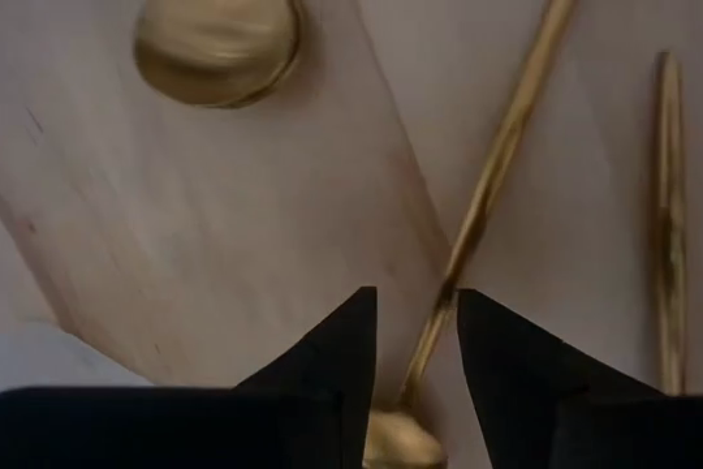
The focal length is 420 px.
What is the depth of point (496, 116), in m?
0.111
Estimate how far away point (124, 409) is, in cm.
3.4
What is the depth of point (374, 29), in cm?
11.0
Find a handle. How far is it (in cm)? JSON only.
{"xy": [671, 223], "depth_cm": 10.9}
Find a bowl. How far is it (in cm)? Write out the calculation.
Position in the image: (220, 47)
Edges: (134, 54), (296, 54)
Apparent span = 296 - 134 = 162 px
True span ~ 3.8 cm
Depth = focal length * true span / apparent span = 420 * 3.8 / 162 = 9.9 cm
